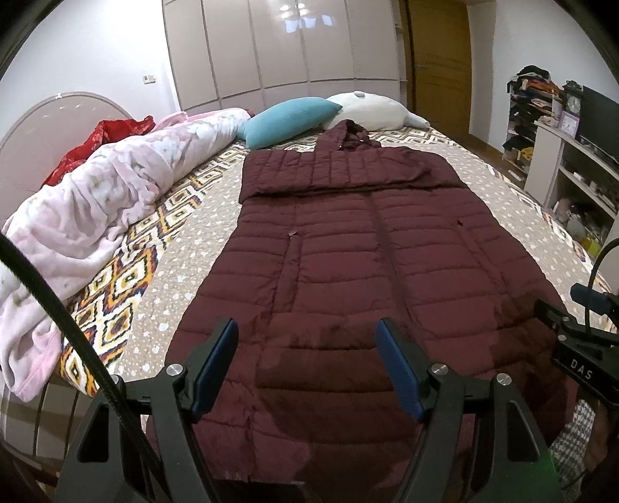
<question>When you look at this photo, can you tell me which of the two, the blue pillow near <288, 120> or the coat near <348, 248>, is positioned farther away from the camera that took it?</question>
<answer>The blue pillow.</answer>
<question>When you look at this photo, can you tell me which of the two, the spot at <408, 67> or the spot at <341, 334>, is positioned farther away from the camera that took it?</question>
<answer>The spot at <408, 67>.</answer>
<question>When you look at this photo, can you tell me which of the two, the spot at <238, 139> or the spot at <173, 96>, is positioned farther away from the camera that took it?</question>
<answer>The spot at <173, 96>.</answer>
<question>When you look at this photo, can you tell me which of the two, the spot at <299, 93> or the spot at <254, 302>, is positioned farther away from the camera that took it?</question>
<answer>The spot at <299, 93>.</answer>
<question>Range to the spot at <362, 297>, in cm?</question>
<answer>Maybe 27.2cm.</answer>
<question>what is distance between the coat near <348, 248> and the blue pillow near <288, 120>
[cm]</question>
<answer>Close to 74.3cm.</answer>
